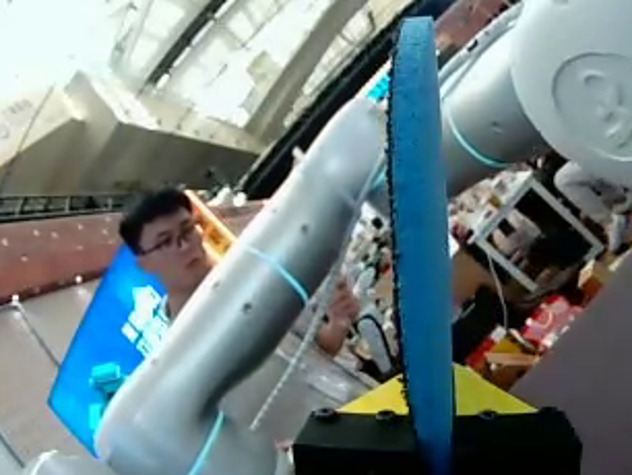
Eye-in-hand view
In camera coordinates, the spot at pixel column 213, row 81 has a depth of 6.6 meters.
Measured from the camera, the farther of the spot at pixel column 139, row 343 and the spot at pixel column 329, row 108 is the spot at pixel column 329, row 108.
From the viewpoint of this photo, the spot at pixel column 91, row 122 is 5.0 meters away.
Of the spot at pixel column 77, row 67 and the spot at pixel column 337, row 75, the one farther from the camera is the spot at pixel column 337, row 75.
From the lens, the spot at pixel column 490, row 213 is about 2.5 meters away.
